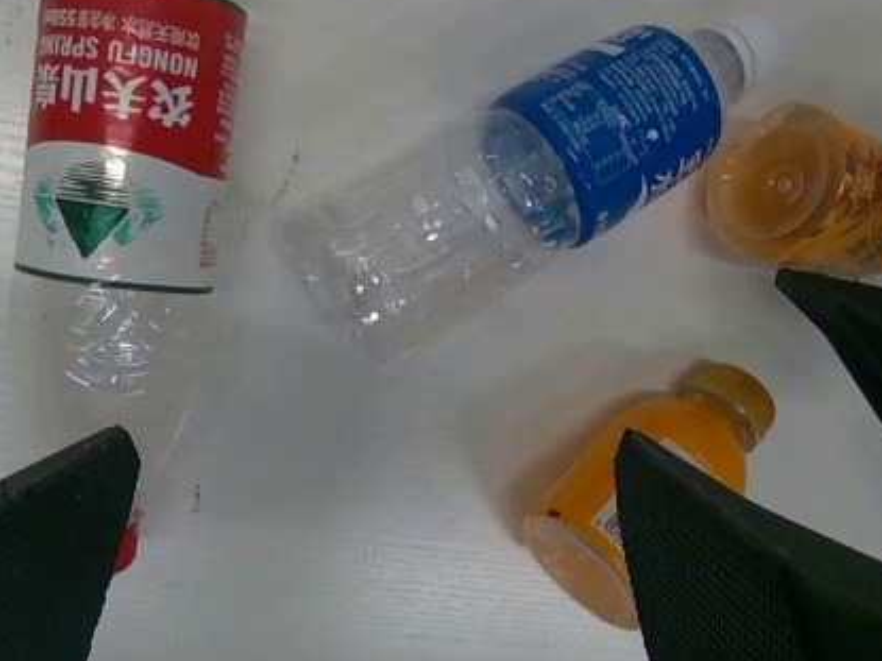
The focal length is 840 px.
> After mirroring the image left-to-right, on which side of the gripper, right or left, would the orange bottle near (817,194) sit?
left
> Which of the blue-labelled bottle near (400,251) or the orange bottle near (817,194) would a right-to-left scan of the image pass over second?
the blue-labelled bottle
